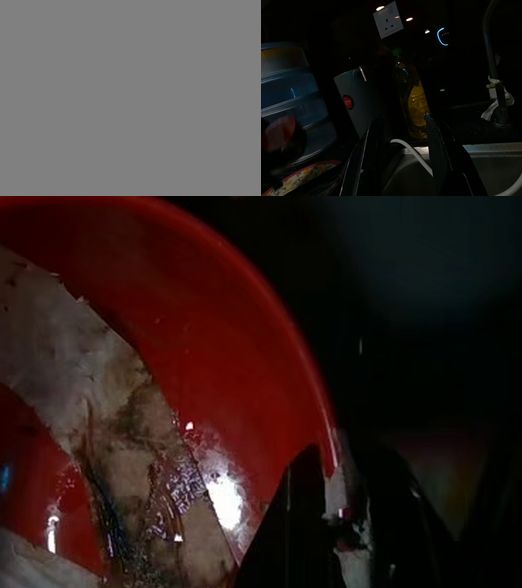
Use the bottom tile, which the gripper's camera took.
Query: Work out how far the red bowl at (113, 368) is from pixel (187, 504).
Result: Approximately 4.2 centimeters
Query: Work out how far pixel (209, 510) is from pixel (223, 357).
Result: Approximately 4.9 centimeters
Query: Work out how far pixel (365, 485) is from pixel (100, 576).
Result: Approximately 9.6 centimeters
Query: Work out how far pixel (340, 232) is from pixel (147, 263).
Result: Approximately 17.5 centimeters
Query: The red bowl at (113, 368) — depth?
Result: Approximately 15.6 centimeters
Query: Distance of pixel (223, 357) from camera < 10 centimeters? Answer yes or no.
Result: No
